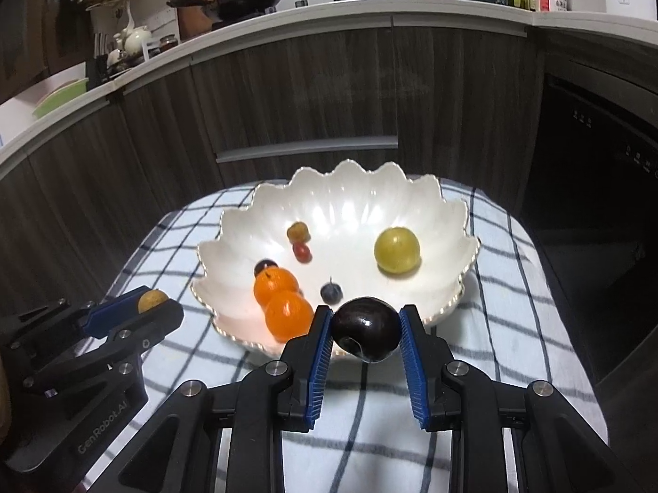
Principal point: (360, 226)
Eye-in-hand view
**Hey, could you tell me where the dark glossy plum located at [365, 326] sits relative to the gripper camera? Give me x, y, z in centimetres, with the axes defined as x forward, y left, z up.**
(10.6, 0.0, -3.4)

